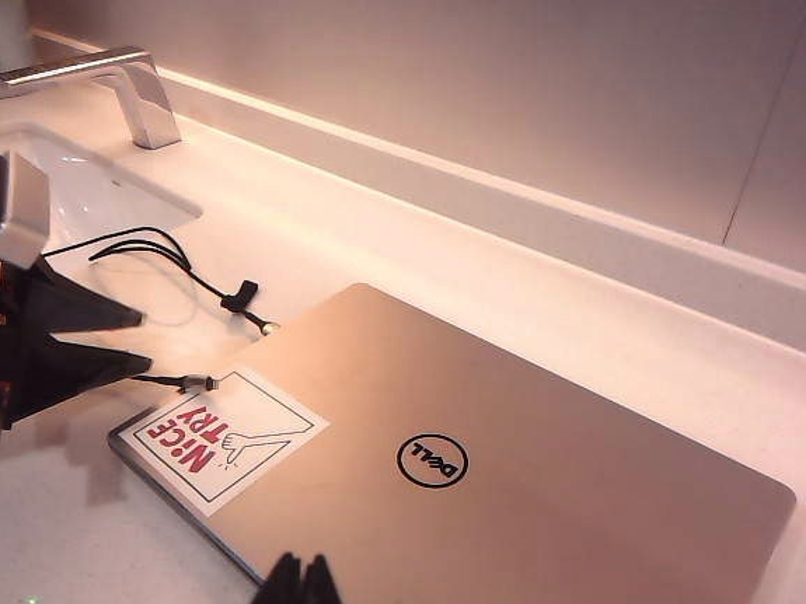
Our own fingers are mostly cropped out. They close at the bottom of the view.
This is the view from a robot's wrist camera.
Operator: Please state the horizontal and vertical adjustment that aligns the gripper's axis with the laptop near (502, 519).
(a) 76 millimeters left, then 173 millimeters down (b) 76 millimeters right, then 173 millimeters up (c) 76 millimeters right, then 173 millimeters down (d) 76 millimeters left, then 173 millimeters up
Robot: c
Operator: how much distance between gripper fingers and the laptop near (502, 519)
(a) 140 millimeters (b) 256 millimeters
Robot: b
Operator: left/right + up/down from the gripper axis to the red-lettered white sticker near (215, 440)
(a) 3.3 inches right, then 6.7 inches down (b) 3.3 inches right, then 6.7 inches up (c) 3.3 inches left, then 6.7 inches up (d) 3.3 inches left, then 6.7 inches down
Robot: d
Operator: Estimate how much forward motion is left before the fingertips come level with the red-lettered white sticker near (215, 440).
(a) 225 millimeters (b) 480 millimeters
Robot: a
